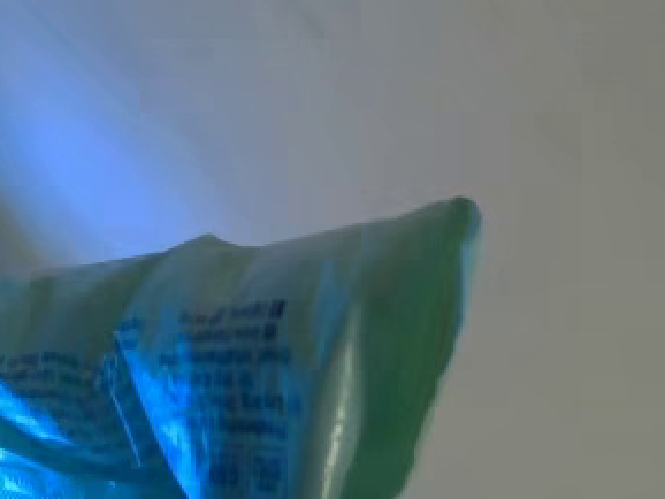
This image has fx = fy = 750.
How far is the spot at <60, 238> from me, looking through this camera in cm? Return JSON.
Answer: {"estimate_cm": 18.3}
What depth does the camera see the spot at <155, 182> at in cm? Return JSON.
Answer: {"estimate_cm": 17.6}
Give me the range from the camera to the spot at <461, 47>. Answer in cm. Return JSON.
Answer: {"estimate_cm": 16.1}
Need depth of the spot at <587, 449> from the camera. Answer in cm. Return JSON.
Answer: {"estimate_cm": 22.1}
